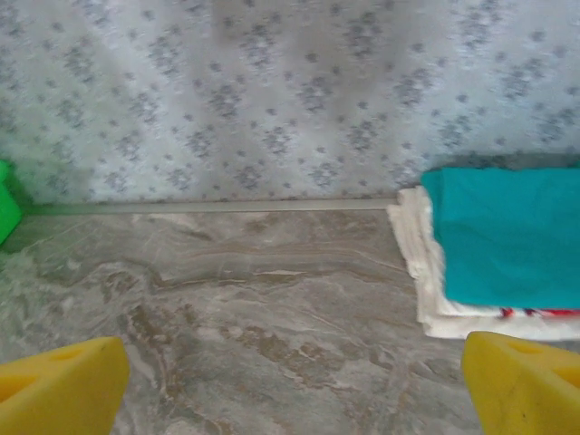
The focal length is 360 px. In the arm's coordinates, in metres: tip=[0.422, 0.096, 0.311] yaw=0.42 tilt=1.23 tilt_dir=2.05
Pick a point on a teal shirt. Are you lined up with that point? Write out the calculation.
Teal shirt: at (507, 236)
Where the gripper would land if lowered vertically: below the image
Error right in the image: about 0.204 m
Error up in the image: about 0.217 m
Image right, in the arm's axes = (cos(yaw), sin(yaw)) = (cos(0.42), sin(0.42)) = (0.913, 0.408)
Image up, in the arm's axes = (-sin(yaw), cos(yaw)) = (-0.408, 0.913)
Move = error right * image right + error up * image up = 0.204 * (0.913, 0.408) + 0.217 * (-0.408, 0.913) = (0.098, 0.281) m
New position = tip + move = (0.422, 0.096) + (0.098, 0.281) = (0.520, 0.377) m
Distance to move = sqrt(0.098^2 + 0.281^2) = 0.298 m
Lined up (within 0.02 m)? 0.298 >= 0.02, so no
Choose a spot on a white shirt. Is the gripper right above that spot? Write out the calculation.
White shirt: at (419, 263)
Where the gripper would land if lowered vertically: below the image
Error right in the image: about 0.111 m
Error up in the image: about 0.216 m
Image right, in the arm's axes = (cos(yaw), sin(yaw)) = (cos(0.42), sin(0.42)) = (0.913, 0.408)
Image up, in the arm's axes = (-sin(yaw), cos(yaw)) = (-0.408, 0.913)
Move = error right * image right + error up * image up = 0.111 * (0.913, 0.408) + 0.216 * (-0.408, 0.913) = (0.013, 0.242) m
New position = tip + move = (0.422, 0.096) + (0.013, 0.242) = (0.435, 0.338) m
Distance to move = sqrt(0.013^2 + 0.242^2) = 0.242 m
Lined up (within 0.02 m)? 0.242 >= 0.02, so no
